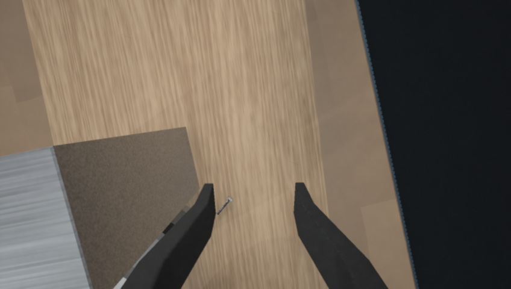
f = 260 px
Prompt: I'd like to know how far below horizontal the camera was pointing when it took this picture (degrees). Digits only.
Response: 83

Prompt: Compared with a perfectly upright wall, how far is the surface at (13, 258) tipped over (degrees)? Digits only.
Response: 90

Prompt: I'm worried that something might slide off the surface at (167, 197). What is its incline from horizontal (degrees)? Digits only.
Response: 90

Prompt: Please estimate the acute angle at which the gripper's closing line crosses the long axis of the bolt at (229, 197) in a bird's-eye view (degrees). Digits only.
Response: 50

